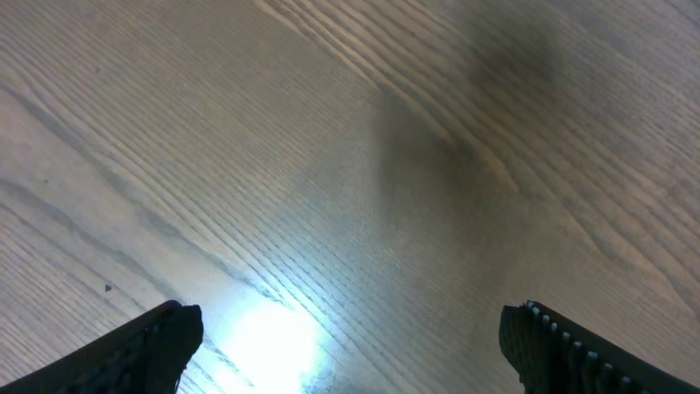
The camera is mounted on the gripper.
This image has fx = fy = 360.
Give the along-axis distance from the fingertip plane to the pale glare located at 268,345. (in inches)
5 in

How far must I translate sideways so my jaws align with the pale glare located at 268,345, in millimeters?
66 mm left

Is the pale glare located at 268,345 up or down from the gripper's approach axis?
down

